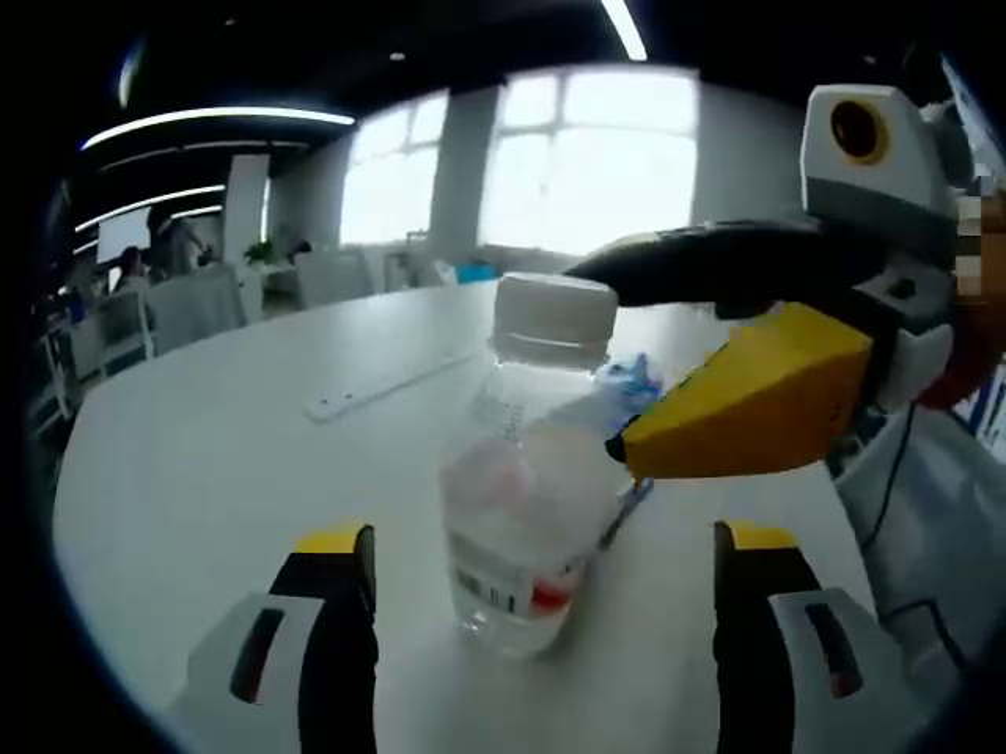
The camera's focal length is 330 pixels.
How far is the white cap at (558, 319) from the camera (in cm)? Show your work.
Actual size ≈ 3.0 cm
Edges: (495, 312), (612, 326)
Apparent size = sqrt((612 - 495)^2 + (326 - 312)^2) = 118 px
Depth = focal length * actual size / apparent size = 330 * 3.0 / 118 = 8.4 cm
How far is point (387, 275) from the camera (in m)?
2.838
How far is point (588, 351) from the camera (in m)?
0.082
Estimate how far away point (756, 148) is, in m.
1.483
